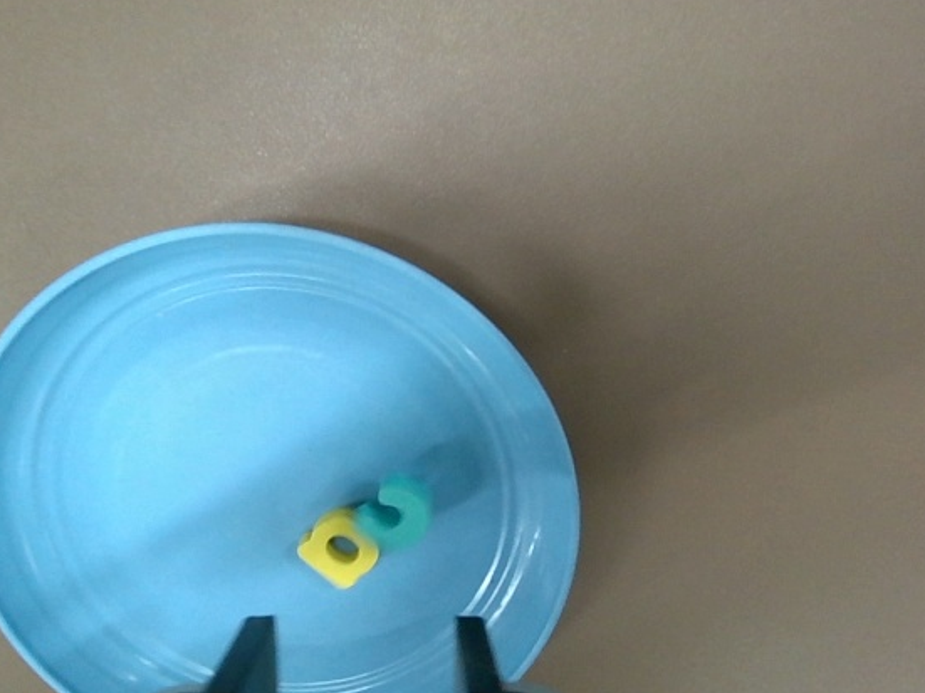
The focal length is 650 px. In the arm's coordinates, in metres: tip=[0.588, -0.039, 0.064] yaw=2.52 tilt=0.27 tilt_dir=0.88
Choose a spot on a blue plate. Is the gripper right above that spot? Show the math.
Blue plate: pixel (116, 416)
Going straight down, the gripper lands at: (376, 533)
Offset right in the image ≈ -0.086 m
Offset up in the image ≈ 0.038 m
Image right, in the arm's axes = (cos(yaw), sin(yaw)) = (cos(2.52), sin(2.52)) = (-0.813, 0.582)
Image up, in the arm's axes = (-sin(yaw), cos(yaw)) = (-0.582, -0.813)
Move = offset right · image right + offset up · image up = -0.086 · (-0.813, 0.582) + 0.038 · (-0.582, -0.813) = (0.048, -0.081) m
Goal = tip + move = (0.588, -0.039) + (0.048, -0.081) = (0.636, -0.120) m
Distance to move = √(0.048² + (-0.081)²) = 0.094 m
Lined up (within 0.02 m)? 0.094 ≥ 0.02, so no
